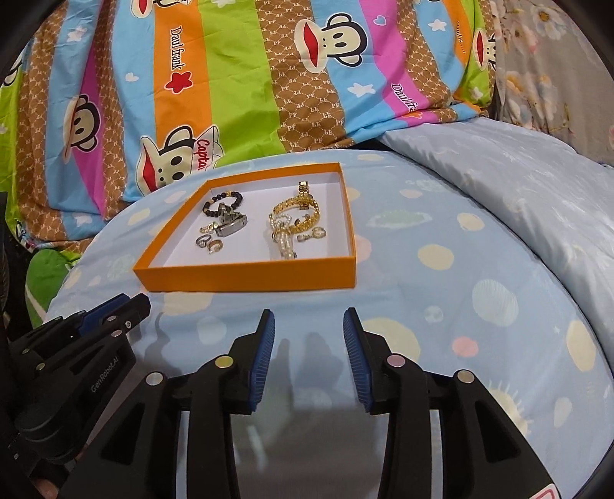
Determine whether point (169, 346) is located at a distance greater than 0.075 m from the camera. Yes
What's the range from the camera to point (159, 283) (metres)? 0.194
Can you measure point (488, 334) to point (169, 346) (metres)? 0.243
